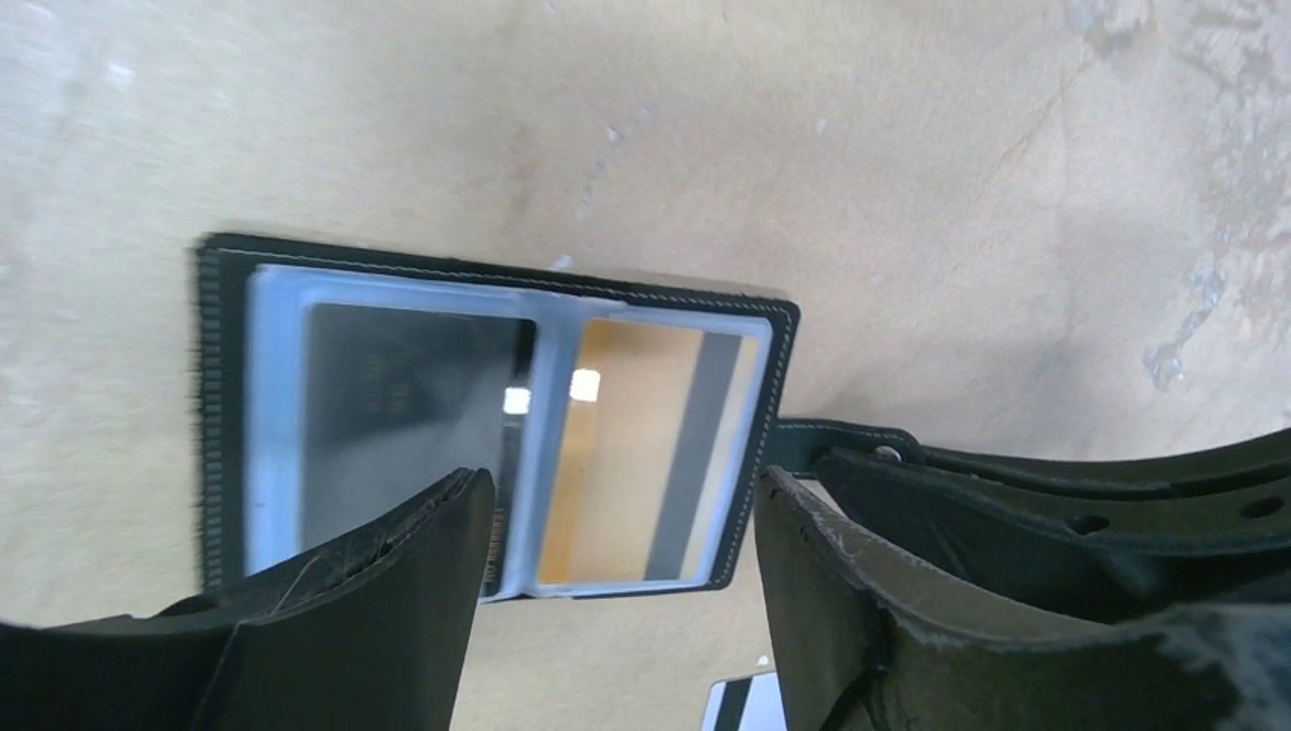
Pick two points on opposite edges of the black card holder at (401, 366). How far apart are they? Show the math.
True size ≈ 15.4 cm
Edge pixels: (198, 410), (769, 432)
Apparent size = √((769 - 198)² + (432 - 410)²) = 571 px
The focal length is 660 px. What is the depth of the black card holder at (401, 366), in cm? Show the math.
Depth = focal length · true size / apparent size = 660 · 15.4 / 571 = 17.8 cm
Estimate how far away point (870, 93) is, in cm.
19.2
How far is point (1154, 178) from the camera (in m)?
0.252
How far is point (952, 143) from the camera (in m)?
0.209
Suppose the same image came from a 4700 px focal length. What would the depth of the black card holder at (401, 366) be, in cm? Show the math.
Depth = focal length · true size / apparent size = 4700 · 15.4 / 571 = 126.8 cm
